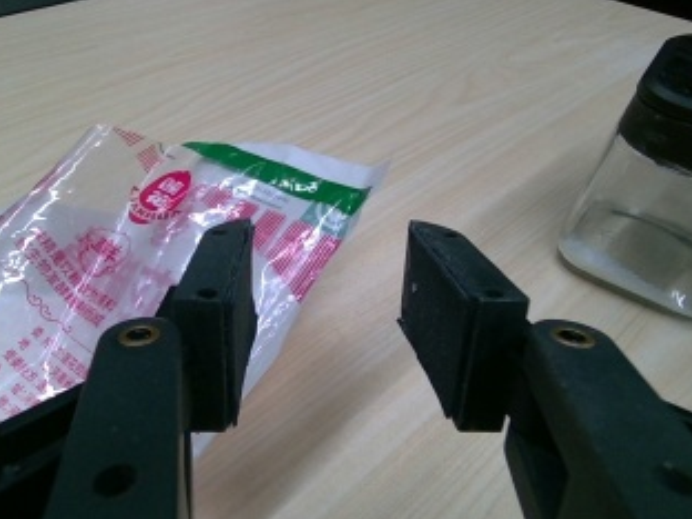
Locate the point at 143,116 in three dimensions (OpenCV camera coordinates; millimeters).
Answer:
(-131, -92, 298)

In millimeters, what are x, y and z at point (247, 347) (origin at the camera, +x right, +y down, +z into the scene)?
(-20, 18, 95)

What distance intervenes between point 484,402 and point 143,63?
1.190ft

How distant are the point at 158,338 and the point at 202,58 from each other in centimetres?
34.5

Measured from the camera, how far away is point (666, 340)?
21.1cm

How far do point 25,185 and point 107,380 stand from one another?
235 mm

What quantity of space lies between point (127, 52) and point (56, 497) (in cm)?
39.2

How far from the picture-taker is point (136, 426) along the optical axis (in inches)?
2.15

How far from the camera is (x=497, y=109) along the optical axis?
0.339 metres

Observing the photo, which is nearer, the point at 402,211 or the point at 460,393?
the point at 460,393

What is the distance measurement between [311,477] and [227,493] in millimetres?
27

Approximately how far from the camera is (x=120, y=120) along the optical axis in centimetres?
29.2

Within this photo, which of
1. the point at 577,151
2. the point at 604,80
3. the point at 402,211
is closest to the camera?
the point at 402,211

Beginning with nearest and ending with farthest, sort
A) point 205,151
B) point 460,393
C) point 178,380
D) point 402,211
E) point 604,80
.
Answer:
point 178,380 < point 460,393 < point 205,151 < point 402,211 < point 604,80

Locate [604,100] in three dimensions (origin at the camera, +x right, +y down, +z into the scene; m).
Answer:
(0.183, -0.113, 0.361)

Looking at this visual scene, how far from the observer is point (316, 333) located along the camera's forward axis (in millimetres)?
195

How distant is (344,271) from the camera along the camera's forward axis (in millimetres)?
221

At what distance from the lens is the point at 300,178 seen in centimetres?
18.1

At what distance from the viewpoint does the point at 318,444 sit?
16.3 cm

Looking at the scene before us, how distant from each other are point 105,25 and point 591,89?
394mm

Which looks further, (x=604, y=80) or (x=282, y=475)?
(x=604, y=80)

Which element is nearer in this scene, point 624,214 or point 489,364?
point 489,364

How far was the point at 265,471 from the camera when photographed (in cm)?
15.4
